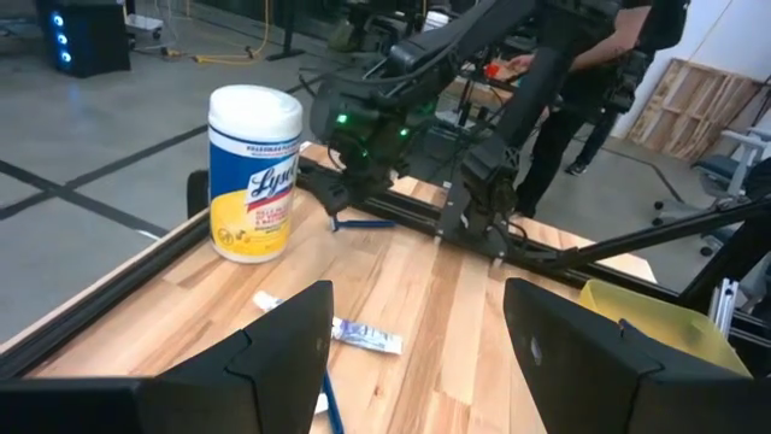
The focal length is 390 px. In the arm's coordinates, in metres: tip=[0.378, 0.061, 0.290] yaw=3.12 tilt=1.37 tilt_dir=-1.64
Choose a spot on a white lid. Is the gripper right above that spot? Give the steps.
White lid: at (255, 112)
Where the gripper would land: below the image
Offset right in the image ≈ -0.142 m
Offset up in the image ≈ 0.341 m
Image right, in the arm's axes = (cos(yaw), sin(yaw)) = (cos(3.12), sin(3.12)) = (-1.000, 0.022)
Image up, in the arm's axes = (-sin(yaw), cos(yaw)) = (-0.022, -1.000)
Move = offset right × image right + offset up × image up = -0.142 × (-1.000, 0.022) + 0.341 × (-0.022, -1.000) = (0.134, -0.344) m
Target = tip + move = (0.378, 0.061) + (0.134, -0.344) = (0.512, -0.283) m
Distance to move = √(0.134² + (-0.344)²) = 0.369 m
Lined up (within 0.02 m)? 0.369 ≥ 0.02, so no
